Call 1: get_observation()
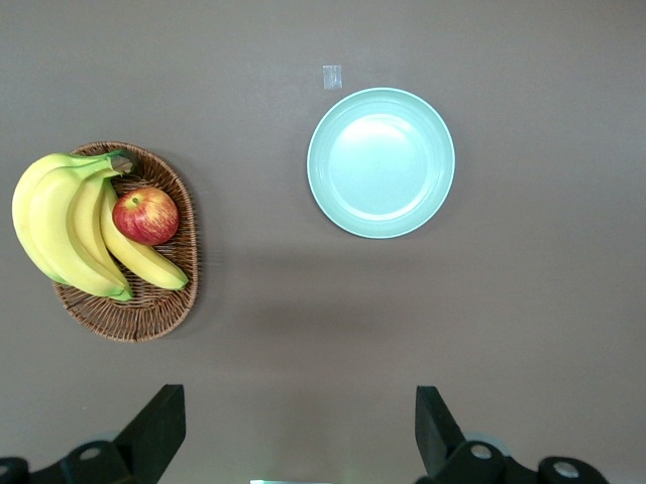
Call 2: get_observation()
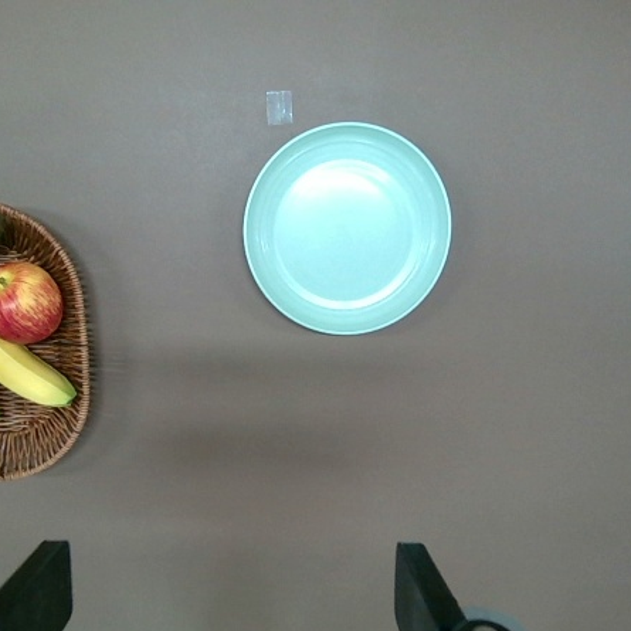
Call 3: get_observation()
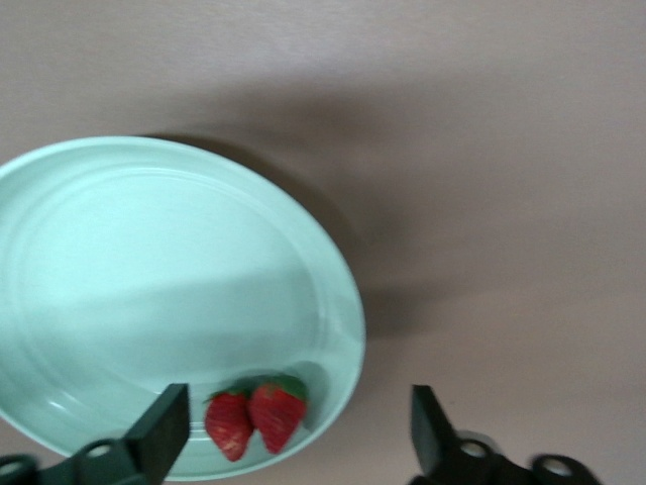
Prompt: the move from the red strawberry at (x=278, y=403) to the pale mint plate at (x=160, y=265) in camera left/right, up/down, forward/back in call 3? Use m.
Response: left: 0.058, up: 0.072, back: 0.008

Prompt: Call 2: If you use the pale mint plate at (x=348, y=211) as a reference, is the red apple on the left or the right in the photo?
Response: left

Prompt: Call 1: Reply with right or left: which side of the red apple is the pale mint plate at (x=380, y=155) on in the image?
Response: right

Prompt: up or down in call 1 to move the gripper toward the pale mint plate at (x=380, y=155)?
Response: up

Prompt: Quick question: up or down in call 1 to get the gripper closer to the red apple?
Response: up

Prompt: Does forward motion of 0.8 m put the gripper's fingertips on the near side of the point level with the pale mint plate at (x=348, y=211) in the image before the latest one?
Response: No

